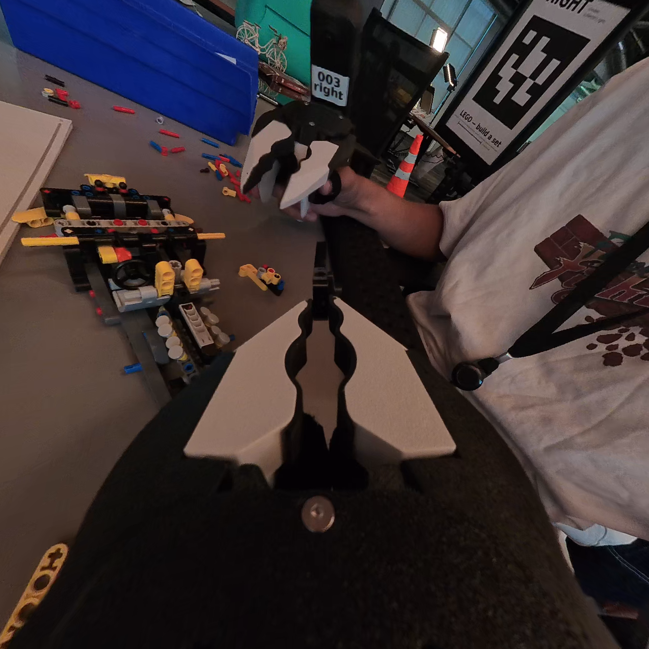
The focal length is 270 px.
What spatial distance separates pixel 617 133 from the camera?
0.263 metres

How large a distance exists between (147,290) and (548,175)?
0.410m

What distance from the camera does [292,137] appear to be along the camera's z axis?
0.849ft

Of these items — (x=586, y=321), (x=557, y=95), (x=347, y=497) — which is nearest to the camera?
(x=347, y=497)

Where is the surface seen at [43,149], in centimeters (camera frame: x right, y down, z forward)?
(-25.9, -16.1, 25.0)

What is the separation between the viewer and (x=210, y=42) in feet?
1.575

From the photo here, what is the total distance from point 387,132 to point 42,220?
1203 mm

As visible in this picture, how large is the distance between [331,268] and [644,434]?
313mm

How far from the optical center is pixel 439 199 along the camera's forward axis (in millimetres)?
811

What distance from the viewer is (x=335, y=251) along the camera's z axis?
35.7cm

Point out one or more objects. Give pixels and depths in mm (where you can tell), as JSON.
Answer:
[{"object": "grey table", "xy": [63, 386], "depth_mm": 152}, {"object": "small yellow sub-assembly", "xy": [265, 277], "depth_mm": 251}, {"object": "half-built car chassis", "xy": [129, 253]}, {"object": "long black beam", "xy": [321, 277], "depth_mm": 141}]

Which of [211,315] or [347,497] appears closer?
[347,497]

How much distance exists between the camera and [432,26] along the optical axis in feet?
16.352

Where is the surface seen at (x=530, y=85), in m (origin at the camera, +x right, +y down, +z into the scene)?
(0.420, -0.488, 0.555)

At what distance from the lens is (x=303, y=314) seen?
0.385 feet

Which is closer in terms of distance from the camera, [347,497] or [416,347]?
[347,497]

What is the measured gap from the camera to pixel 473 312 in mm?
315

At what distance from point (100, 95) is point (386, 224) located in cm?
42.2
